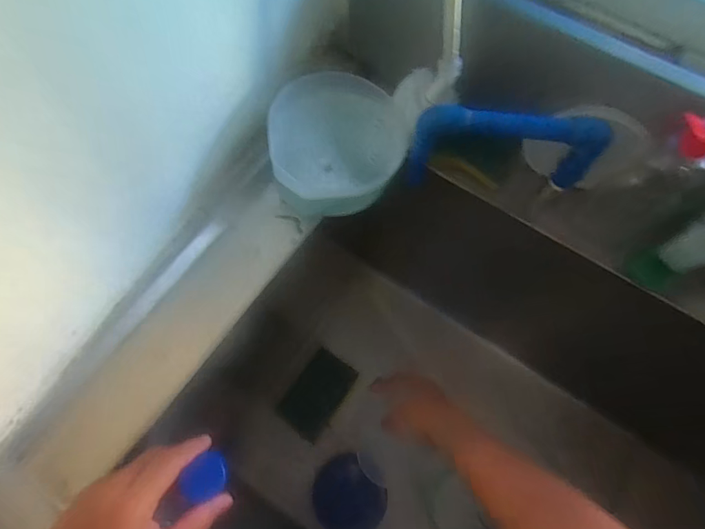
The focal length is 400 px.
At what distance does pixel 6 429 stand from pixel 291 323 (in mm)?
491

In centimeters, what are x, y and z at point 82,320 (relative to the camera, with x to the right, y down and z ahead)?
(-23.9, 5.0, 35.5)

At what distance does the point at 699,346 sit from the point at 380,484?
52.0 centimetres

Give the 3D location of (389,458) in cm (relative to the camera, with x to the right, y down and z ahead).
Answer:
(6.8, 35.5, 73.1)

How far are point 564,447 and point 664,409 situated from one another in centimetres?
17.0

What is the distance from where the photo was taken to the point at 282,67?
43.9 cm

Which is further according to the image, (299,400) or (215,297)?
(299,400)

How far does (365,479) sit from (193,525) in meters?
0.404

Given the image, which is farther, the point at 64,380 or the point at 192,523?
the point at 64,380

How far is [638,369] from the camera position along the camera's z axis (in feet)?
2.243

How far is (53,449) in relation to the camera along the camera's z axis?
0.356m

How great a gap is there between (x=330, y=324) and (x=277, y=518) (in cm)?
33.9

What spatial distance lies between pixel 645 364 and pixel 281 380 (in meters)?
0.637

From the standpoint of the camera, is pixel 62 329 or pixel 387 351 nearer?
pixel 62 329

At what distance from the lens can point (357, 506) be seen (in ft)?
2.110

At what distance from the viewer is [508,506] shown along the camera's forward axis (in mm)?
348

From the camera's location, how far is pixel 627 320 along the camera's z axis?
68.4cm

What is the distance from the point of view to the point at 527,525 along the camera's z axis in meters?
0.334

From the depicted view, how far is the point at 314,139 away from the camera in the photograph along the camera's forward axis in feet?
1.386

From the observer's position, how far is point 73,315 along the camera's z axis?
0.346m

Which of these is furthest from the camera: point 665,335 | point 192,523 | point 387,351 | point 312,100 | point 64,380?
point 387,351

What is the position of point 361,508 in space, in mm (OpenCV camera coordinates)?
(14, 393, 643)

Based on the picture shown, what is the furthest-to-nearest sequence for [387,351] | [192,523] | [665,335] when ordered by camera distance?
[387,351] > [665,335] > [192,523]
